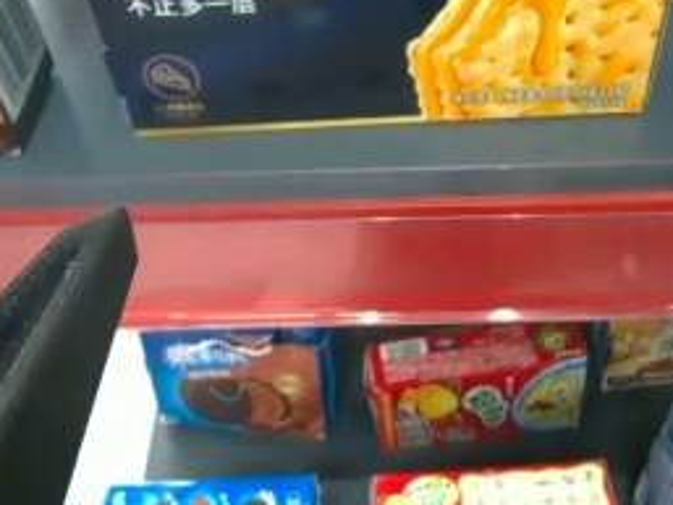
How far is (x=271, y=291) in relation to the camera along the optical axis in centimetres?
25.3

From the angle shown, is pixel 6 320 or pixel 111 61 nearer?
pixel 6 320

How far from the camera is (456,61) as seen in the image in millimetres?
238

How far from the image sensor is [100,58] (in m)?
0.284

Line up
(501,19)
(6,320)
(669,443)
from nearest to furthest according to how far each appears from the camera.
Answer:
1. (6,320)
2. (501,19)
3. (669,443)

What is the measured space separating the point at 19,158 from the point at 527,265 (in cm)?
15.0

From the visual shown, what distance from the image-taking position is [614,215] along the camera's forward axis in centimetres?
23.3

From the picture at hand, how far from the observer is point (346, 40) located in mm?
236

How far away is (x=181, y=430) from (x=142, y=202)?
1.314 ft

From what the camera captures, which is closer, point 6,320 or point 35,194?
point 6,320

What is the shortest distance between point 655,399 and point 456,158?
1.367 feet

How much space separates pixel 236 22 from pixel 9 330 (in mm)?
151

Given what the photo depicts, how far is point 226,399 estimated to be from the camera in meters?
0.601

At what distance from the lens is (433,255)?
0.243 metres

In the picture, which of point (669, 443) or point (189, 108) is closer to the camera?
point (189, 108)

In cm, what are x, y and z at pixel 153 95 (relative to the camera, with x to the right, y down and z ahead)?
(-5.1, -4.4, 25.1)

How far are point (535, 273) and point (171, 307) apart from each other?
4.22 inches

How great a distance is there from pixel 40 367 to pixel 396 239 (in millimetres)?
154

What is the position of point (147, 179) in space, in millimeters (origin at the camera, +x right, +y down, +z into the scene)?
(-52, -20, 248)

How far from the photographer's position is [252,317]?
0.258 metres

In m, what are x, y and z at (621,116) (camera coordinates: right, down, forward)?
(0.083, -0.039, 0.247)

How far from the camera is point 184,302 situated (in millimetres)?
257

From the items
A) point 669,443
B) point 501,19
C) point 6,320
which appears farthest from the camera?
point 669,443
